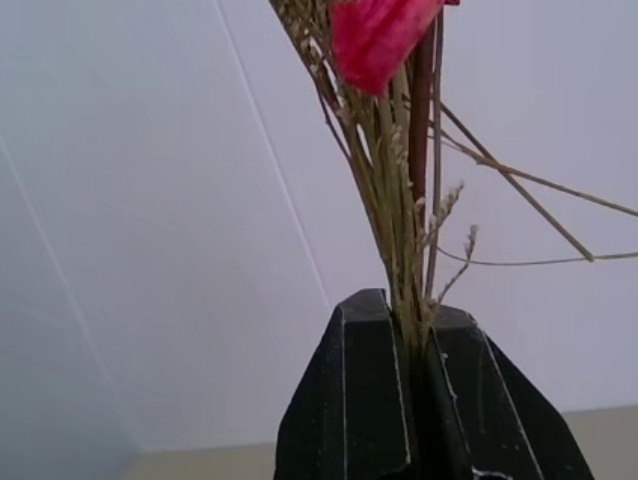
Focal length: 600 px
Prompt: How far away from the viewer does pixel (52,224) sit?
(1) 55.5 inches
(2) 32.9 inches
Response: 2

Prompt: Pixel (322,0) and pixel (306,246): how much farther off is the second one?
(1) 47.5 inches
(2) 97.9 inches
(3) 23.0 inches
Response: 3

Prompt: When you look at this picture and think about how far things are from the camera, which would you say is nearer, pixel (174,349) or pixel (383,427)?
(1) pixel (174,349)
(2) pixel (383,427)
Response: 2

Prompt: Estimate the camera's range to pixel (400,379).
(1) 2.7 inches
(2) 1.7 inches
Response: 1

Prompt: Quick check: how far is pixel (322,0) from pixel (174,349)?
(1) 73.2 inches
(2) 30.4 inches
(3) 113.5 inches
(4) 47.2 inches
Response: 2

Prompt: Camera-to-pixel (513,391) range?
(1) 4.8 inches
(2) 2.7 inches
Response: 2

